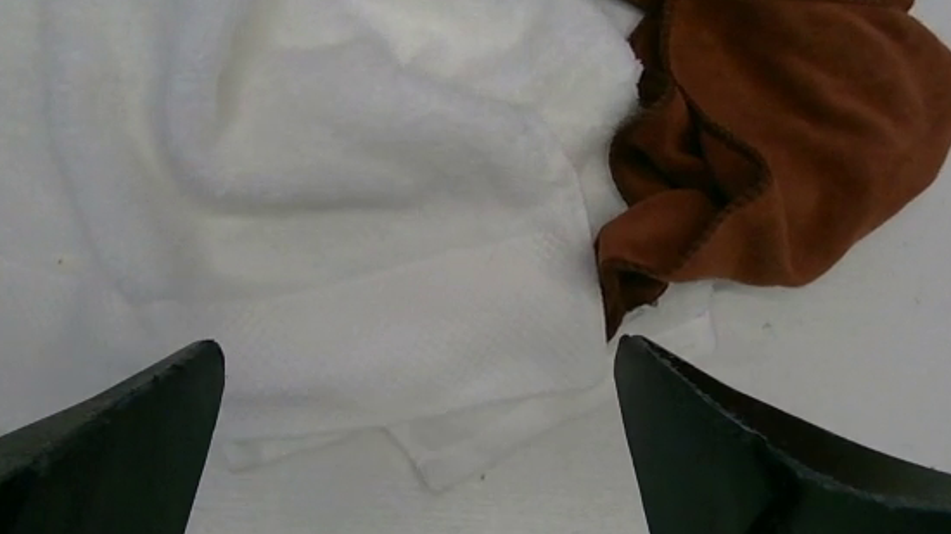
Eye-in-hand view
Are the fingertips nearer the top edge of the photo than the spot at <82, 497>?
Yes.

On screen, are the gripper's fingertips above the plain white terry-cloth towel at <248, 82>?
No.

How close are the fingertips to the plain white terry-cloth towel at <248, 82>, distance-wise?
The Euclidean distance from the gripper fingertips to the plain white terry-cloth towel at <248, 82> is 0.209 m.

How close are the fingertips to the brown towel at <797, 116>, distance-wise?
The Euclidean distance from the gripper fingertips to the brown towel at <797, 116> is 0.254 m.

